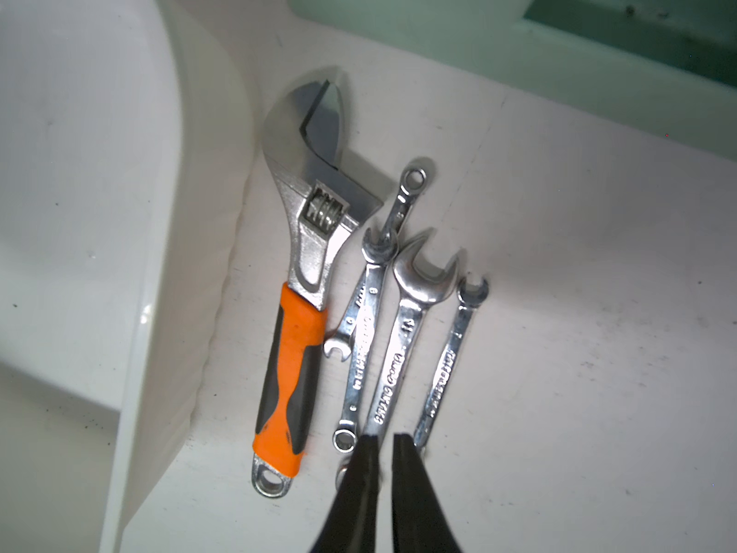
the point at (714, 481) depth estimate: 16cm
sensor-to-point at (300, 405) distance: 16cm
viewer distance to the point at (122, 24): 13cm
